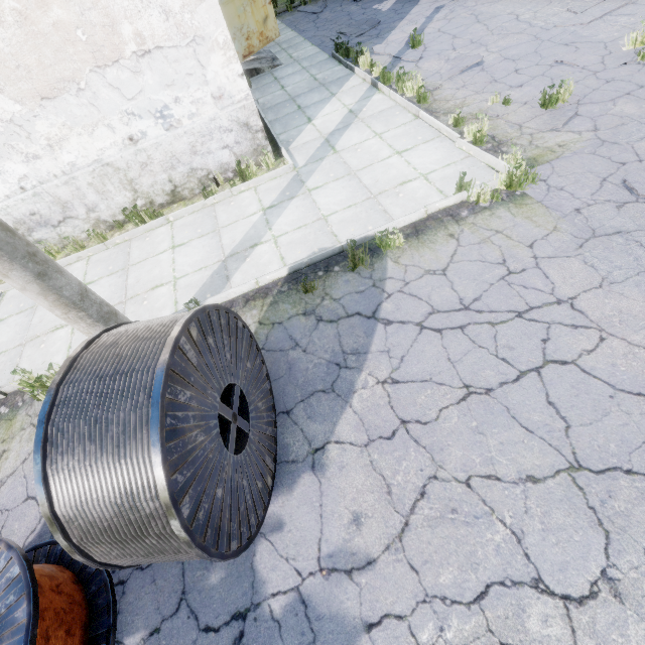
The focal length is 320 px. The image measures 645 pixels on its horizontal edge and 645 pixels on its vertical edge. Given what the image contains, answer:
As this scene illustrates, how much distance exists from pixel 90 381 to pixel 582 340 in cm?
472

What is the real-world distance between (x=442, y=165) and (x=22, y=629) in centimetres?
786

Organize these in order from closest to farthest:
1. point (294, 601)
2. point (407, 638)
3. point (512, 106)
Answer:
point (407, 638)
point (294, 601)
point (512, 106)

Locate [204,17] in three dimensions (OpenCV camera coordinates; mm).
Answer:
(-2022, -5207, 5508)

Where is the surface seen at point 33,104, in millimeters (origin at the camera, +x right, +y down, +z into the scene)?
(-5047, -3814, 5637)

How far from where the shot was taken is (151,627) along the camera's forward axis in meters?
3.05

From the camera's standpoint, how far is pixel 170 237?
6.85 metres

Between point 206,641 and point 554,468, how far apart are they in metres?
3.55

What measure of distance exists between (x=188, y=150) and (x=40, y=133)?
99.7 inches

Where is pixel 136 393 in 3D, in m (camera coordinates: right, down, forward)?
(-1.19, 0.45, 2.06)

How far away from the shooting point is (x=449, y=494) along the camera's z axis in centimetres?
309

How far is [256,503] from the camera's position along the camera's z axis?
297cm

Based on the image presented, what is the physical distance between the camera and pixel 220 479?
247 centimetres

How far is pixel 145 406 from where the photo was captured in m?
2.00

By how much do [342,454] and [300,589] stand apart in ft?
4.03

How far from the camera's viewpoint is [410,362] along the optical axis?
13.0ft

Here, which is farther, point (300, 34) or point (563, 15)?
point (300, 34)

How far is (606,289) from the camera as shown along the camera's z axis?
12.8ft

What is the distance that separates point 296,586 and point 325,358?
7.75 ft

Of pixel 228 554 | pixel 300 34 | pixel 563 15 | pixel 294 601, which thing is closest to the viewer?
pixel 228 554

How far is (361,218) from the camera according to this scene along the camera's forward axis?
5.73 metres

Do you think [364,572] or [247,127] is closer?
[364,572]

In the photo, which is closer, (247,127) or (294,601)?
(294,601)
